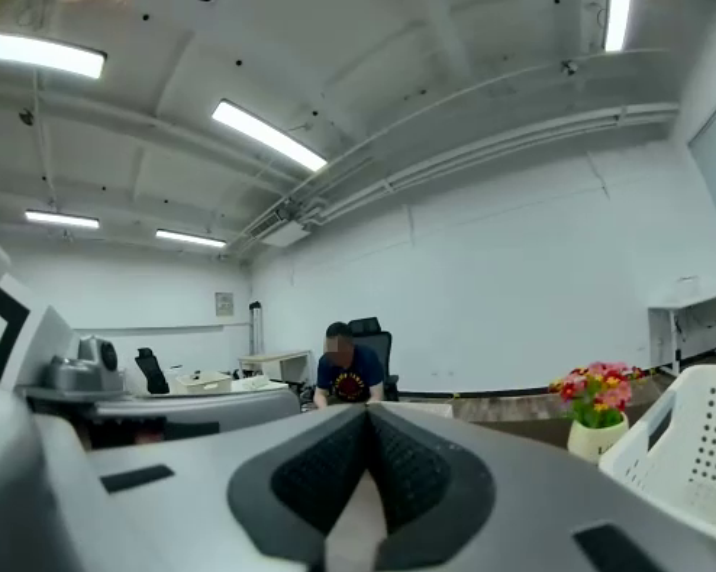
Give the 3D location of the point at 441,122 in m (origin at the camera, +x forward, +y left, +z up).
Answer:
(2.316, -1.029, 2.097)

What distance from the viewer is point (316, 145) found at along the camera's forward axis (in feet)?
9.158

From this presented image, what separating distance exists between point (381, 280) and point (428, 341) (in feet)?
3.465

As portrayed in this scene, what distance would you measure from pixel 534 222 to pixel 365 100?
2454mm

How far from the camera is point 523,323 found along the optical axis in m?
1.988

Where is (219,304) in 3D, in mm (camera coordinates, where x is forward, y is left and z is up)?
(4513, 3141, -401)

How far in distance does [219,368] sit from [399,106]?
573.2 cm

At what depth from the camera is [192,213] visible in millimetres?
3308

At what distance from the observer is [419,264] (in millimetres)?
2770

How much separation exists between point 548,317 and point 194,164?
4725mm

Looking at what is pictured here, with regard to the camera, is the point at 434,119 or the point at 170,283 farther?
the point at 170,283

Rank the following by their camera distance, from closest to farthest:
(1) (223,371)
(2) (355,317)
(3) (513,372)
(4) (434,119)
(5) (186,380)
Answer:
(5) (186,380)
(3) (513,372)
(4) (434,119)
(2) (355,317)
(1) (223,371)

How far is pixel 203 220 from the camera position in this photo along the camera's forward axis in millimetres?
3491

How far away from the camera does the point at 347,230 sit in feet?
11.637

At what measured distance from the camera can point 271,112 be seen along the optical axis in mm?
2152

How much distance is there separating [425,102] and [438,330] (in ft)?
9.617

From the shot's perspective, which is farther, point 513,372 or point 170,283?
point 170,283

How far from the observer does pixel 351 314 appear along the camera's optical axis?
3.332m

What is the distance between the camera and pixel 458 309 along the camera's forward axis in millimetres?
2428

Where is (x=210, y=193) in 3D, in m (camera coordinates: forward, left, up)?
(3.042, 2.366, 1.505)

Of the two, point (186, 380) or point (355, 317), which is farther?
point (355, 317)

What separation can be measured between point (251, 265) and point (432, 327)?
464.1cm

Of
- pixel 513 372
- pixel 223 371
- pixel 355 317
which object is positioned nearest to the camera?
pixel 513 372
